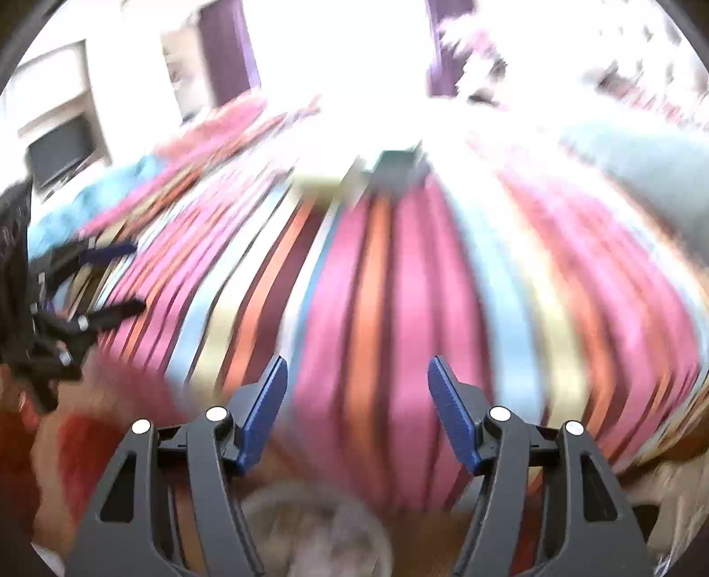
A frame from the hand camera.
Input: Give me the direct distance from the boxes near (390, 169) to point (308, 366). I need it in centimeters. Digits only.
Output: 23.4
Input: For this image, determine the depth of the boxes near (390, 169). I need it in centimeters. Digits only.
Output: 29.6
Input: Which of point (259, 285) and point (216, 83) is the camera farther from?
Output: point (216, 83)
Input: Which is the more faraway one, point (316, 126) or point (363, 88)?
Output: point (363, 88)
Input: Compare the depth of point (308, 366) and point (462, 390). Which is farther?
Output: point (308, 366)
Input: Estimate depth: point (363, 85). I need it in centimeters. Digits only.
Output: 224.7
Input: How far is point (259, 285) away from point (316, 126)? I need it in centimeters. Digits only.
Output: 88.0
Input: Let me check the distance from point (363, 88) to point (216, 83). I need it in centimeters. Digits only.
Output: 166.7
